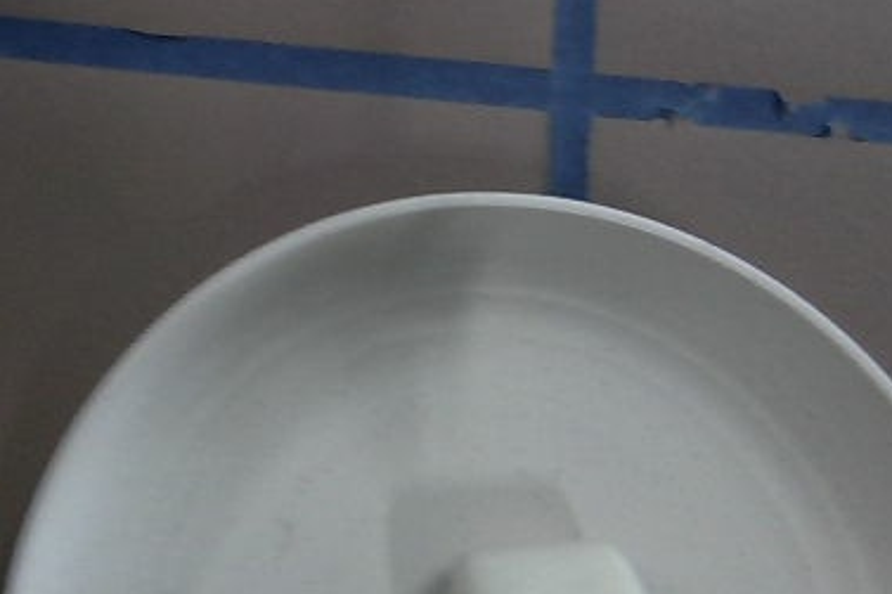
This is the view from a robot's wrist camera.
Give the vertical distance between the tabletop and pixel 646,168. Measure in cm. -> Pixel 646,168 is 0 centimetres above the tabletop.
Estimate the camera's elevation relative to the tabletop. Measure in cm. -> The camera is 25 centimetres above the tabletop.
